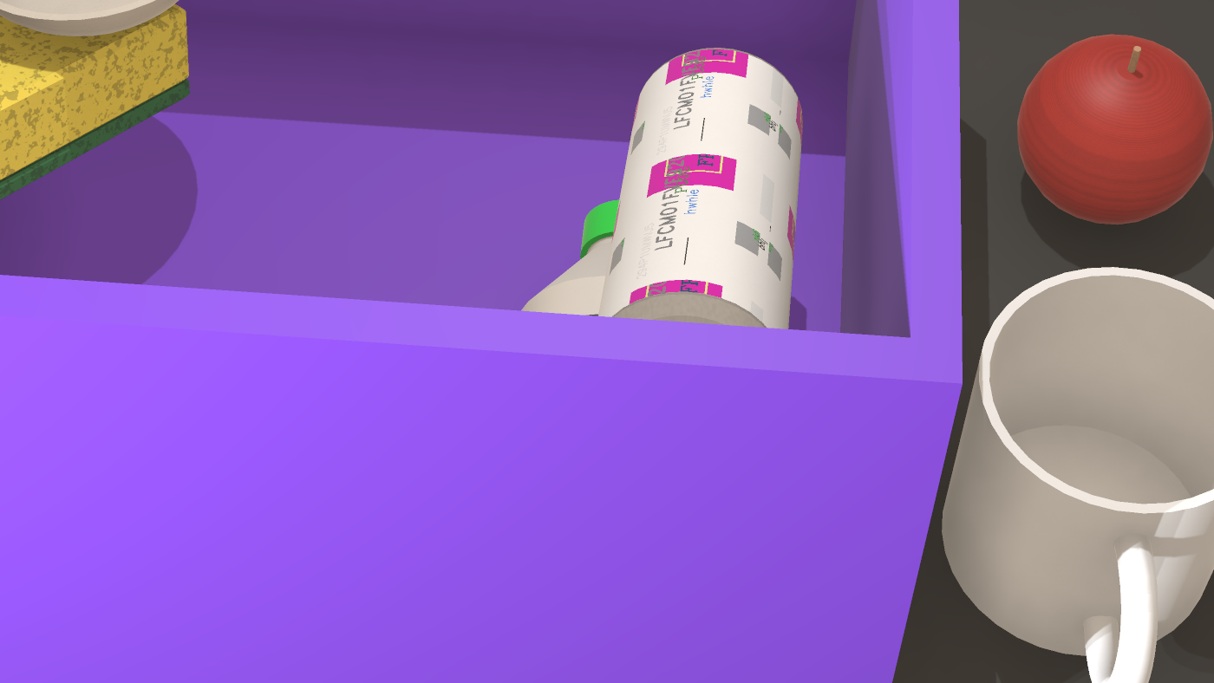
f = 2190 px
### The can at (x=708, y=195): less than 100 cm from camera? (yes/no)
Yes.

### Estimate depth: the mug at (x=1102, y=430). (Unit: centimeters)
It's about 70.7 cm away.

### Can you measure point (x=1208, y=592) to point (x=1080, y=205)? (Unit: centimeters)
13.9 cm or so.

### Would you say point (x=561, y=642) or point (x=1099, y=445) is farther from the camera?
Probably point (x=1099, y=445).

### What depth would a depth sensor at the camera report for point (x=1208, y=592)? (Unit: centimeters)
The depth is 67.7 cm.

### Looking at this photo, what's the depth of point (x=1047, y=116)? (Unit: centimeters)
It's about 72.8 cm away.

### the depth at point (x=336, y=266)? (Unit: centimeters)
It's roughly 74.7 cm from the lens.

